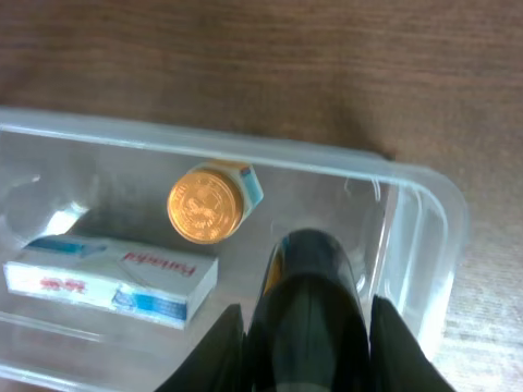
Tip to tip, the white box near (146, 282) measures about 121mm.
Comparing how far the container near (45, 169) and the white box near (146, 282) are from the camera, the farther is the container.
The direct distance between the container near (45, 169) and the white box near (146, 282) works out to 126mm.
